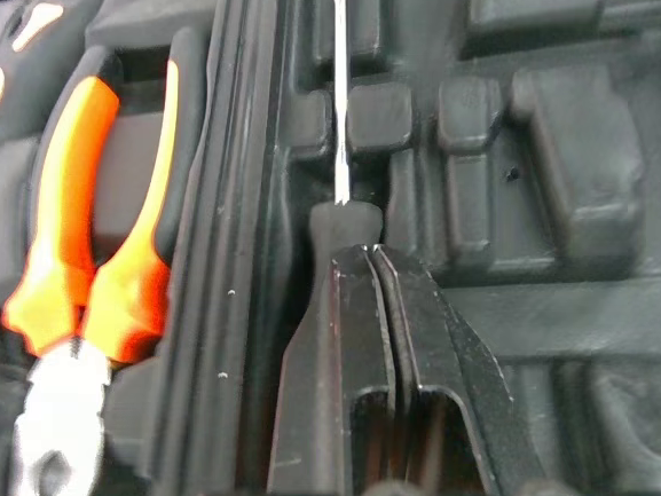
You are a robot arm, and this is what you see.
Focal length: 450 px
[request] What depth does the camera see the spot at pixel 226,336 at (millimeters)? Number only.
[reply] 97
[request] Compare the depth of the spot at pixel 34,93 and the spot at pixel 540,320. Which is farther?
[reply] spot at pixel 34,93
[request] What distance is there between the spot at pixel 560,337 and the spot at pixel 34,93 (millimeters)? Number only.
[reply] 167
